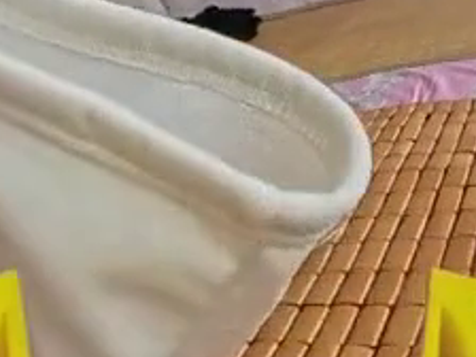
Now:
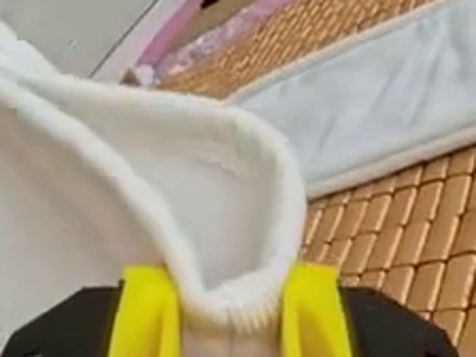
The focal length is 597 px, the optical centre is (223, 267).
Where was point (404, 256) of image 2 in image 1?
out of view
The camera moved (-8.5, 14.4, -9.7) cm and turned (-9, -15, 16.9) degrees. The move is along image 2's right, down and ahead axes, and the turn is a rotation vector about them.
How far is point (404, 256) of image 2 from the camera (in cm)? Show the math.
Match in image 1: out of view, so can't triangulate
Depth by eye ≈ 38.6 cm
